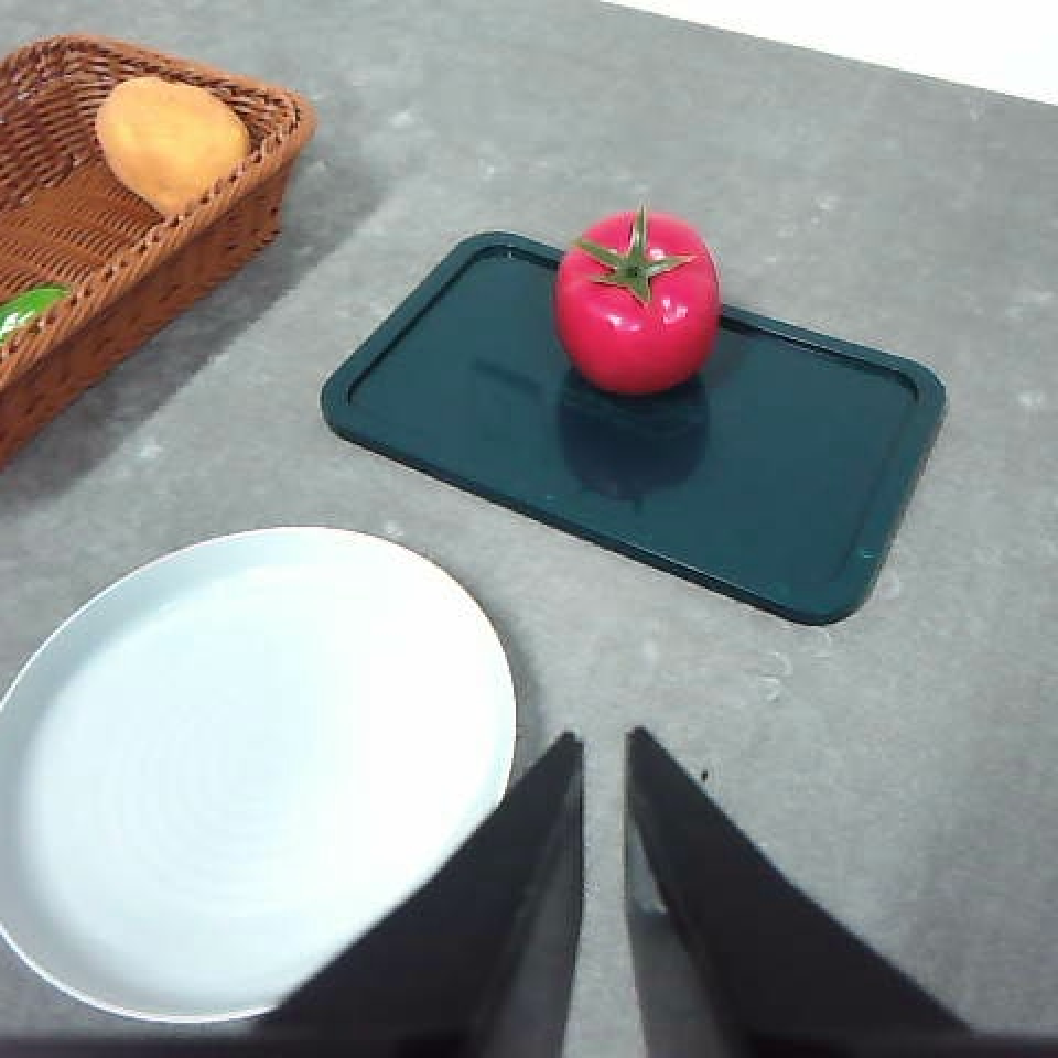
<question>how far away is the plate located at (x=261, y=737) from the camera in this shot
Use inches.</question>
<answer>About 14.4 inches</answer>
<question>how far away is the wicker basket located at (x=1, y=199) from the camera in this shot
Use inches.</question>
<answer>About 21.9 inches</answer>
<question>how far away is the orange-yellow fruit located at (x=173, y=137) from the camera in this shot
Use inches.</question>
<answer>About 19.7 inches</answer>
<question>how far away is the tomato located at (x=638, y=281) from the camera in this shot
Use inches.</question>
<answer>About 17.0 inches</answer>
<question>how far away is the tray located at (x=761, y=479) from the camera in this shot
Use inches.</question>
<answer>About 17.6 inches</answer>
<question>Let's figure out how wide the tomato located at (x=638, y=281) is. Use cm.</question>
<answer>About 7.3 centimetres</answer>
